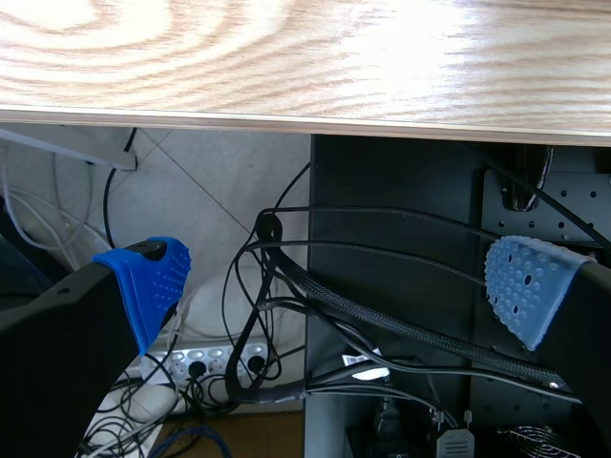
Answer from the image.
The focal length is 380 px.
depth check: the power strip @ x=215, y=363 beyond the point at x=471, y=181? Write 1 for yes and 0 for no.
1
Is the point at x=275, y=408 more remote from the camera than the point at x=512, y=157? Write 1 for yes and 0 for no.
1
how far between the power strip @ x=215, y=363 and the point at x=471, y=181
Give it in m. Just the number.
0.682
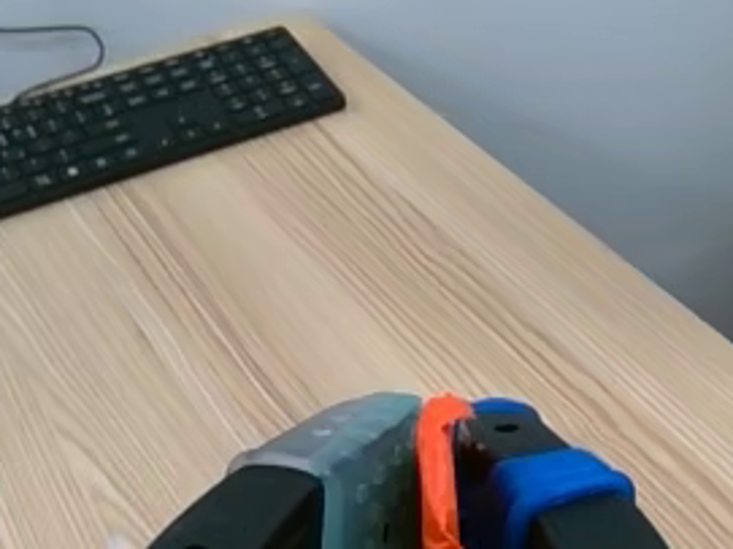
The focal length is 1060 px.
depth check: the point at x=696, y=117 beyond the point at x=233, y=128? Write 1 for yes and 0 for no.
1
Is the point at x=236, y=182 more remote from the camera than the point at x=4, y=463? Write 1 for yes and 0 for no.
1
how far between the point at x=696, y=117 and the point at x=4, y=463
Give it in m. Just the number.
0.611
